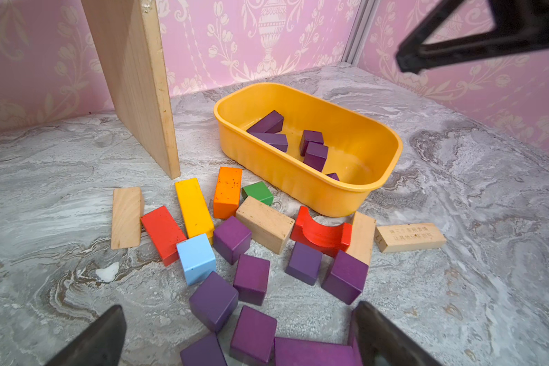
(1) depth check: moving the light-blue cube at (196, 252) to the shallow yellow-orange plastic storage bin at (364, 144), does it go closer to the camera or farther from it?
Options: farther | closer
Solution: farther
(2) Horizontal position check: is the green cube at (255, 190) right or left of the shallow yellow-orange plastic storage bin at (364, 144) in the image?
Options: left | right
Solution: left
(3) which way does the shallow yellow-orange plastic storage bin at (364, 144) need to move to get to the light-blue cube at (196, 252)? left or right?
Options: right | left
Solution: left
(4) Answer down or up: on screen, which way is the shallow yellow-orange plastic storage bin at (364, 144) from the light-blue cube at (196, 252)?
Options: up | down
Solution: up
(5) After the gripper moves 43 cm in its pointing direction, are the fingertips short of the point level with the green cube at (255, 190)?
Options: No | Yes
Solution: No
